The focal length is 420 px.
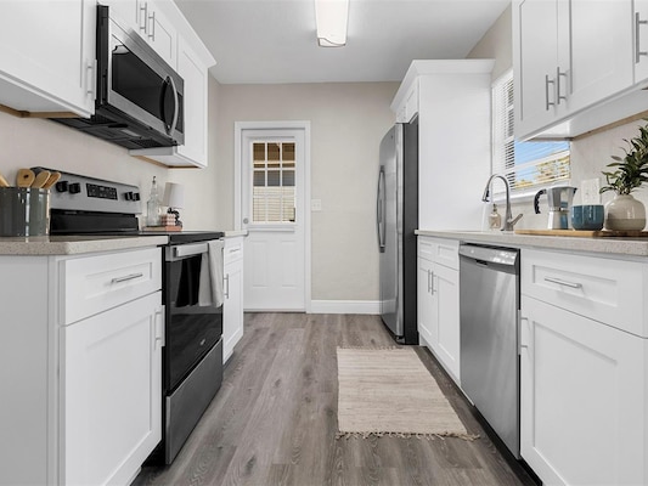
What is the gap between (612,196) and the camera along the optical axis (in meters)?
2.13

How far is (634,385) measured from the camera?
3.34 ft

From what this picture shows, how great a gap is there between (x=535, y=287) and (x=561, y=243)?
25 cm

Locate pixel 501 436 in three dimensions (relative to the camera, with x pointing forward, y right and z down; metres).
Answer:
(1.75, 0.74, 0.80)

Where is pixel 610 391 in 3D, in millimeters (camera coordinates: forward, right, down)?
(1097, 743, 386)

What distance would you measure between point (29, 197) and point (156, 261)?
1.70ft

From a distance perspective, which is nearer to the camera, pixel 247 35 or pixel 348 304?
pixel 247 35

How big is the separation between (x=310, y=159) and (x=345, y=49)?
1.26m

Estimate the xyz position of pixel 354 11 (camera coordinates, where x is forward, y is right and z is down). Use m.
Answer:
(3.22, 0.23, -1.77)

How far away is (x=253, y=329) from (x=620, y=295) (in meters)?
3.33

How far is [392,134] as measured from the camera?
3.73 m

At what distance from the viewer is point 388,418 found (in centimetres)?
213

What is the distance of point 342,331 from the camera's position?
3.97 m

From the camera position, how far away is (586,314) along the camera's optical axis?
121 cm

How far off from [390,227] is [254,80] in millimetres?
2313

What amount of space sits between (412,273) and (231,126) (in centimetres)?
270

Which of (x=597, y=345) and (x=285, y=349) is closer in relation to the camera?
(x=597, y=345)

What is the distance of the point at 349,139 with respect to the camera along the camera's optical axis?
4.71 meters

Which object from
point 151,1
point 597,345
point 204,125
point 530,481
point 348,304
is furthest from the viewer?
point 348,304

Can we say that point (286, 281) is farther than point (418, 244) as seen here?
Yes

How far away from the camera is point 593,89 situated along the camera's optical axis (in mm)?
1640

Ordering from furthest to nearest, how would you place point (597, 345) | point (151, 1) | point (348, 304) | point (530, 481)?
point (348, 304) > point (151, 1) > point (530, 481) > point (597, 345)

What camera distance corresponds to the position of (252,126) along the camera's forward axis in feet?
15.7
